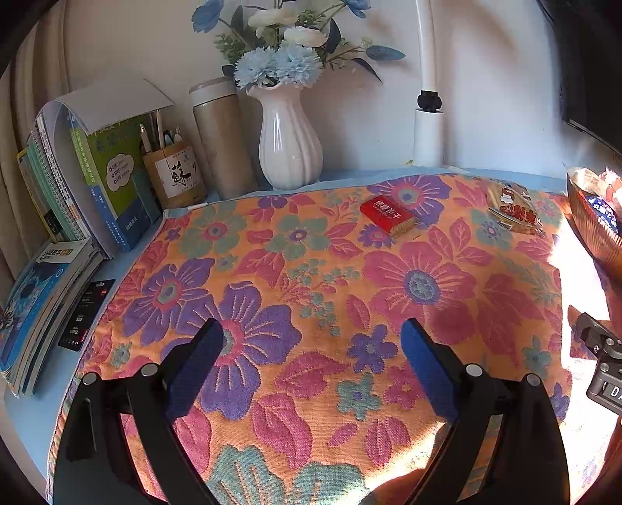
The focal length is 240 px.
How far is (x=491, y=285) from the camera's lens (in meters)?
0.166

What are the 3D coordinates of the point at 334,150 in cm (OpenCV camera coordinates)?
(4.0, -18.7, 39.2)

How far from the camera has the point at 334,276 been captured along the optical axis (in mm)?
206

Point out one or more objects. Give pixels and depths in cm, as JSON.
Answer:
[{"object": "pen holder", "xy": [175, 171], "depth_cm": 33.6}, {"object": "small red biscuit pack", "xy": [388, 216], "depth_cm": 24.1}, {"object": "white lamp post", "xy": [427, 116], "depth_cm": 26.6}, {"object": "thermos", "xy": [221, 136], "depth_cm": 29.1}]

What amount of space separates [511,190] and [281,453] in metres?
0.327

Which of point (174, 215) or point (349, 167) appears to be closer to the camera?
point (174, 215)

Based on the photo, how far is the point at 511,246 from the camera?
0.194m

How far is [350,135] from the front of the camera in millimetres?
373

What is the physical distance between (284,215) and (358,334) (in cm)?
17.9

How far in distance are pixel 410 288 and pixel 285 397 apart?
0.414ft

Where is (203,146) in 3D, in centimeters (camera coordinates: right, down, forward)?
(-16.0, -16.3, 30.3)

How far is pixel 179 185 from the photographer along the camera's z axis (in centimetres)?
35.2

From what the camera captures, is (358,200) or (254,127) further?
(254,127)

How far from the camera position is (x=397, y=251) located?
218 millimetres

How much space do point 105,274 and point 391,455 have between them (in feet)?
1.394

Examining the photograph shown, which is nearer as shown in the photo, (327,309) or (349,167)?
(327,309)

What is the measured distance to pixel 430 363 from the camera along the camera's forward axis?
0.260 feet

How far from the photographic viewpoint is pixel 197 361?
0.081m
